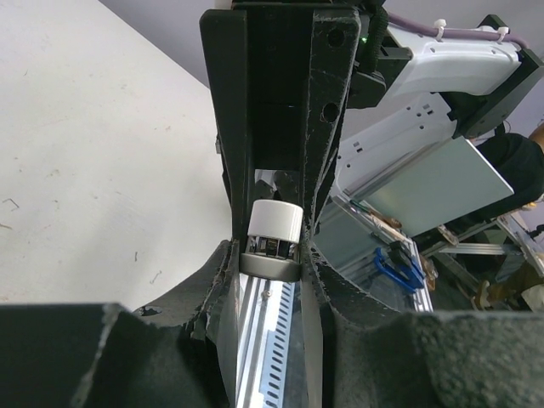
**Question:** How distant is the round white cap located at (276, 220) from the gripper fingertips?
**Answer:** 21mm

